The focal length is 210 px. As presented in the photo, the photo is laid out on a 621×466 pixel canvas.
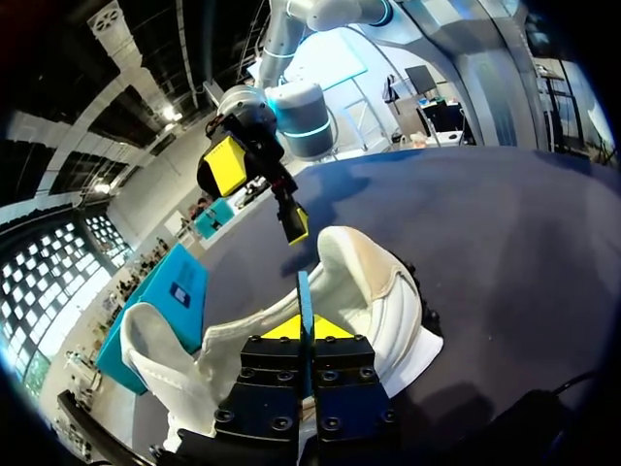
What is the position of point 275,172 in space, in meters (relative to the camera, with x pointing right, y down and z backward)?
(-0.041, -0.081, -0.242)

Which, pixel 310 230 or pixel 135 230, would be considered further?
pixel 135 230

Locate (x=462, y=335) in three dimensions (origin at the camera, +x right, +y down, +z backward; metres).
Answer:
(0.122, 0.077, -0.115)

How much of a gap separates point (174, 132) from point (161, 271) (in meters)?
7.598

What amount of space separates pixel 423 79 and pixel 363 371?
2832mm

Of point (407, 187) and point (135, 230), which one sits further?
point (135, 230)

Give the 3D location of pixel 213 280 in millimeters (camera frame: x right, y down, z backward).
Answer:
(-263, 117, -521)

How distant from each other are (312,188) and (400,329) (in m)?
0.584

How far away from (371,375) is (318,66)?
2188 mm

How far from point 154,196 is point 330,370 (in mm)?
7807

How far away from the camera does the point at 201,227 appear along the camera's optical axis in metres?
1.329

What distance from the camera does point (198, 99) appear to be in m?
5.282

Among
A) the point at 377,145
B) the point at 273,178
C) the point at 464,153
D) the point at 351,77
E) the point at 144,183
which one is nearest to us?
the point at 273,178

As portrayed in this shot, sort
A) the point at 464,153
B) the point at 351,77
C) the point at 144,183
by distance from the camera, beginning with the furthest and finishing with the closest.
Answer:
the point at 144,183 → the point at 351,77 → the point at 464,153

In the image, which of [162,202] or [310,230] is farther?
[162,202]

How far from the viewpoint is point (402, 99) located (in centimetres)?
209.6

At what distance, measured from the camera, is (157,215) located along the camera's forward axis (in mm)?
5739

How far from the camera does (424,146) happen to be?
1.778 metres

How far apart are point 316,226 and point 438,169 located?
0.873ft

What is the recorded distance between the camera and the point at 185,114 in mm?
5351

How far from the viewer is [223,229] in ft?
4.529

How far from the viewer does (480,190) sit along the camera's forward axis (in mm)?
206

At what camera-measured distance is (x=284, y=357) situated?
0.071 m
